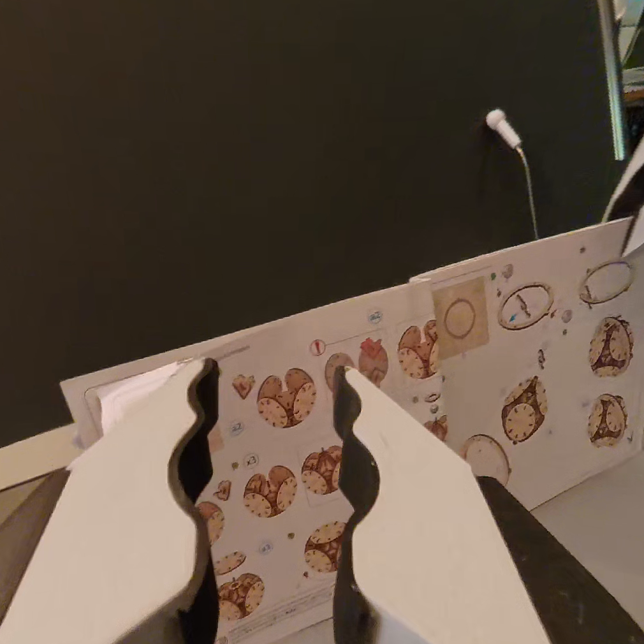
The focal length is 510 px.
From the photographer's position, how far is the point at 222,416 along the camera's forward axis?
218mm

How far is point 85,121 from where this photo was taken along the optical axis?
8.90 inches

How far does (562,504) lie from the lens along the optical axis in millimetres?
337

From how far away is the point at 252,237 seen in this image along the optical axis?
259mm

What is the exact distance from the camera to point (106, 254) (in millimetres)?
224

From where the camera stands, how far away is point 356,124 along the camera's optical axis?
0.296 meters

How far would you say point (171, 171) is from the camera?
0.795 feet

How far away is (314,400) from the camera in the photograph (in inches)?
9.45

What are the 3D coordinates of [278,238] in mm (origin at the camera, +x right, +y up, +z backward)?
(-23, 38, -267)

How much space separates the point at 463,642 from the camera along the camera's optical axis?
6.0 centimetres

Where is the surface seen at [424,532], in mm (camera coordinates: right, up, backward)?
(16, -34, -78)
